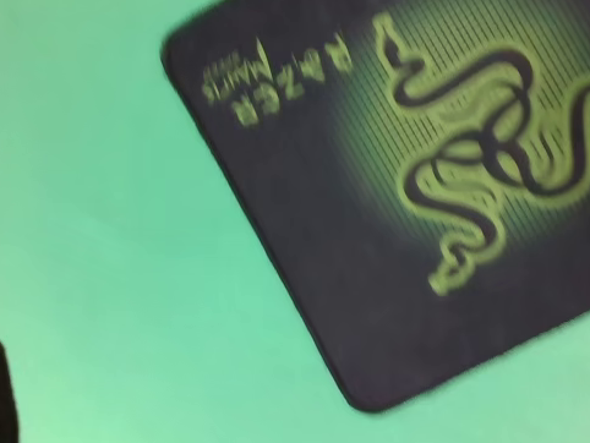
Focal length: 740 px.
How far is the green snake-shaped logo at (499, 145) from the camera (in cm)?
39.0
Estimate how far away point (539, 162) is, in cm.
39.2
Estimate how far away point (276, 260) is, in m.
0.414
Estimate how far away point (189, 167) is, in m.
0.419
